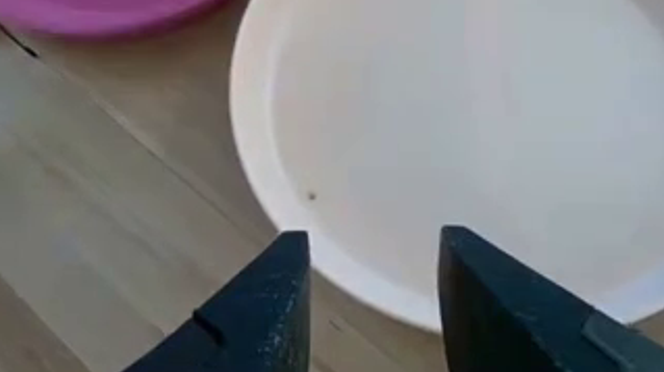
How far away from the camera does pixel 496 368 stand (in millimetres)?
80

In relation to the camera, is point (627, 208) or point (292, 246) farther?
point (627, 208)

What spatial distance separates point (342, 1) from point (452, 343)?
0.642ft

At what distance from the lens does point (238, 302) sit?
0.255ft

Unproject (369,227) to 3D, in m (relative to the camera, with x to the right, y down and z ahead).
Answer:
(0.013, 0.015, 0.249)

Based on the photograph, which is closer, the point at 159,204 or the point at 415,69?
the point at 415,69

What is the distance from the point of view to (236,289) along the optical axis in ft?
0.266

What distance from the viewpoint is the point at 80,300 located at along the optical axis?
409 mm

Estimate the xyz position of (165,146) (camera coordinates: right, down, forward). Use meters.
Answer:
(-0.067, -0.016, 0.269)

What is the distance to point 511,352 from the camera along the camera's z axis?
76 mm

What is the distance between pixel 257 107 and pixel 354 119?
0.040 m

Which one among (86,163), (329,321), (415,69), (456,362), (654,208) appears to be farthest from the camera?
(86,163)

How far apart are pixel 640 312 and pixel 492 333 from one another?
0.507 feet

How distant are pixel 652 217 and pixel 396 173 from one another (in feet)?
0.296

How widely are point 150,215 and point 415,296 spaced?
23.7 cm

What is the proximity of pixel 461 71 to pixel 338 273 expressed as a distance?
0.097 m

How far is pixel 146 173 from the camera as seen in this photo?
0.429 metres

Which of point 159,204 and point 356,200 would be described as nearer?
point 356,200

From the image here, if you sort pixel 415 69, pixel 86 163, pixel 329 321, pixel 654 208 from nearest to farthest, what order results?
1. pixel 654 208
2. pixel 415 69
3. pixel 329 321
4. pixel 86 163

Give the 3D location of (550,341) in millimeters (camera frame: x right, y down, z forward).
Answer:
(22, 16, 69)

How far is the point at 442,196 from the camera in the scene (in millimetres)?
250

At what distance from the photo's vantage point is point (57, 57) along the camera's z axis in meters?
0.288

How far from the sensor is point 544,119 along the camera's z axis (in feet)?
0.836
